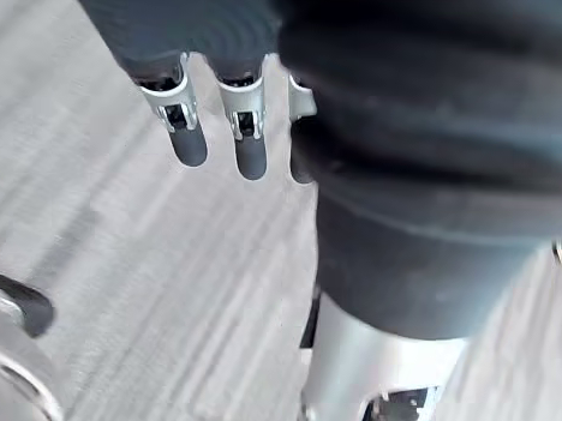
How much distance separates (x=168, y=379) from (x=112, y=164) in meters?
0.362

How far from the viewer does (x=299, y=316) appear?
0.765 meters

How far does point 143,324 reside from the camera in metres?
0.585

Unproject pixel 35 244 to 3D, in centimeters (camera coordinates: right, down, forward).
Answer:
(-34.2, 4.8, 52.0)

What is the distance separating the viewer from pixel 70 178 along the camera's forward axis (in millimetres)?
552

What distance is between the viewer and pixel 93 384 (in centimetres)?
53.7

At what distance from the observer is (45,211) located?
0.531 metres

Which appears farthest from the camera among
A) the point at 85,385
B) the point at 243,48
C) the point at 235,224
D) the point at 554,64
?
the point at 235,224

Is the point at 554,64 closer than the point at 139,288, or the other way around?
the point at 554,64

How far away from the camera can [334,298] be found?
62 millimetres

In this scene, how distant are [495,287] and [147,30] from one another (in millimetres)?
70

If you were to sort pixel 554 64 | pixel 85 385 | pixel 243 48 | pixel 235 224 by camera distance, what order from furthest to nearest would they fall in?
pixel 235 224
pixel 85 385
pixel 243 48
pixel 554 64

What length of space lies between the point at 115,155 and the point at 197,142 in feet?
1.598

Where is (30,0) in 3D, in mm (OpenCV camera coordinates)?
(-355, -297, 556)

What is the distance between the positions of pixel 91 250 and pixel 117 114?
8.46 inches

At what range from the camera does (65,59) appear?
1.863 feet

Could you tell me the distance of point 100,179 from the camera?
0.573m

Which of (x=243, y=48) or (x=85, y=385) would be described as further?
(x=85, y=385)

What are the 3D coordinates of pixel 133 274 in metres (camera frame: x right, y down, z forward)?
(-0.235, 0.103, 0.585)

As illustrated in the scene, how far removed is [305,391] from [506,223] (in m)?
0.068

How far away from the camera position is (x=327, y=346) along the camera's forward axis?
0.069 meters

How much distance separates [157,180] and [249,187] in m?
0.173

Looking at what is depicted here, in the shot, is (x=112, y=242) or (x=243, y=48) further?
(x=112, y=242)
